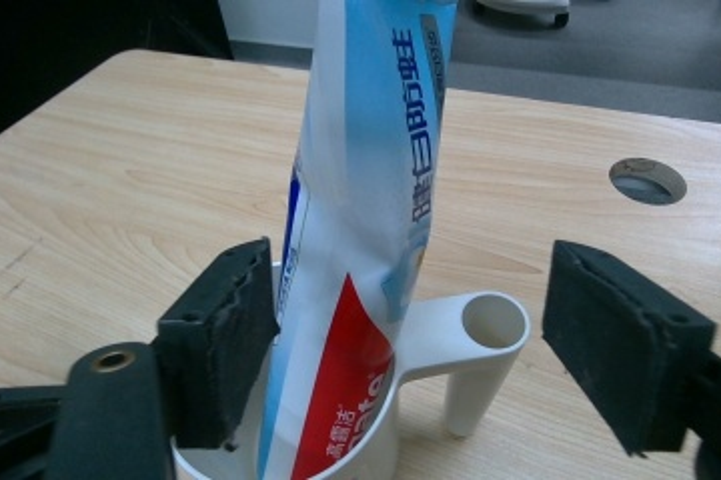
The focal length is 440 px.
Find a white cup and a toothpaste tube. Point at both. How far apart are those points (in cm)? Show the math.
White cup: pixel (465, 331), depth ≈ 13.3 cm
Toothpaste tube: pixel (361, 185), depth ≈ 7.9 cm
Gap in the image plane ≈ 4.9 cm
Depth gap = 13.3 - 7.9 = 5.4 cm
Straight-line distance = √(gap in the image plane² + depth gap²) = √(4.9² + 5.4²) = 7.3 cm
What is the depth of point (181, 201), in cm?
32.7
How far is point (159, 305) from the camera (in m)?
0.266
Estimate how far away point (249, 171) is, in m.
0.344
